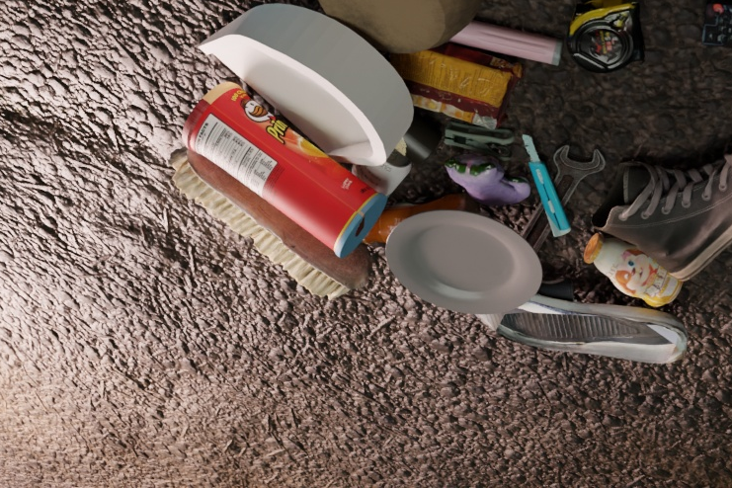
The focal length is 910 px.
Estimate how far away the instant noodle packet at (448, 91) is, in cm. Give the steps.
Edge pixels: (388, 60), (509, 95)
Real size across the view ≈ 12.6 cm
Apparent size = √((509 − 388)² + (95 − 60)²) = 126 px
Depth = focal length × real size ÷ apparent size = 910 × 12.6 ÷ 126 = 91.0 cm
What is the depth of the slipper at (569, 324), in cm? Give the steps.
Edge pixels: (477, 316), (687, 344)
Real size across the view ≈ 25.2 cm
Apparent size = √((687 − 477)² + (344 − 316)²) = 212 px
Depth = focal length × real size ÷ apparent size = 910 × 25.2 ÷ 212 = 108.2 cm
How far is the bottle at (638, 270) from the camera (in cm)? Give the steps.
Edge pixels: (588, 240), (674, 299)
Real size across the view ≈ 11.7 cm
Apparent size = √((674 − 588)² + (299 − 240)²) = 104 px
Depth = focal length × real size ÷ apparent size = 910 × 11.7 ÷ 104 = 102.4 cm
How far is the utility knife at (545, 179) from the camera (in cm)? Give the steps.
Edge pixels: (524, 134), (563, 235)
Real size across the view ≈ 11.9 cm
Apparent size = √((563 − 524)² + (235 − 134)²) = 108 px
Depth = focal length × real size ÷ apparent size = 910 × 11.9 ÷ 108 = 100.3 cm
